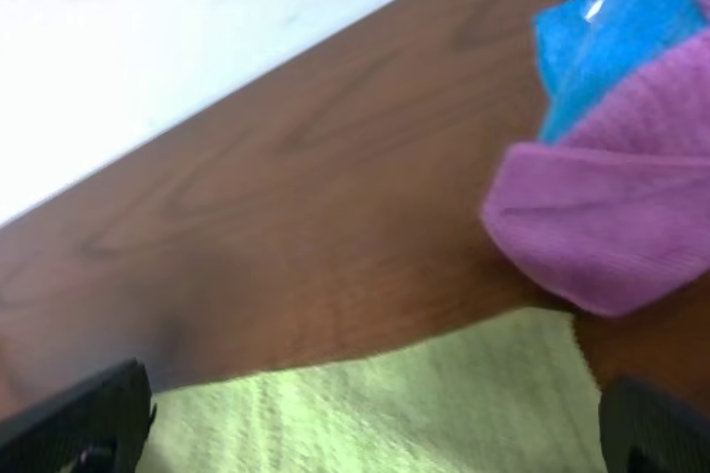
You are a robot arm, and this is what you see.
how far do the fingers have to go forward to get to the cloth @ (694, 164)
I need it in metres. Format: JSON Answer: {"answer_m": 0.077}
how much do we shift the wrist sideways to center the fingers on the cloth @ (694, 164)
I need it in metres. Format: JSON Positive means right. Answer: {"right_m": 0.106}
